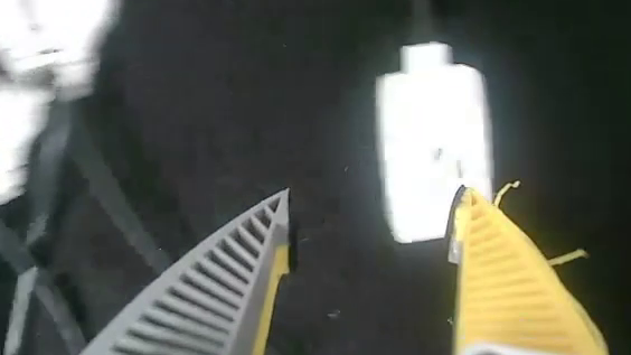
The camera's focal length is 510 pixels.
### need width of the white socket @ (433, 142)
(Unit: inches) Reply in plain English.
I'd put it at 1.5 inches.

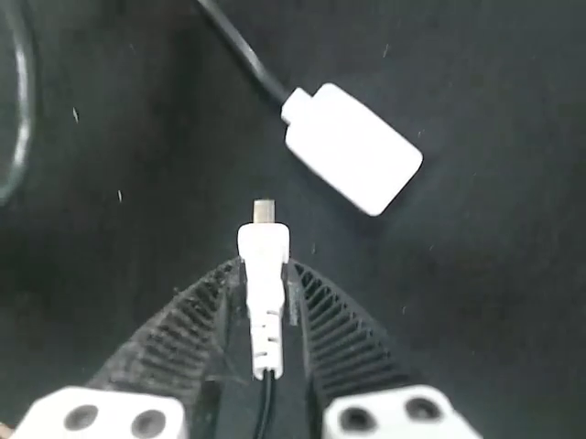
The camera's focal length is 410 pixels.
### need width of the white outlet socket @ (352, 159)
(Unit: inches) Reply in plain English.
I'd put it at 1.3 inches.

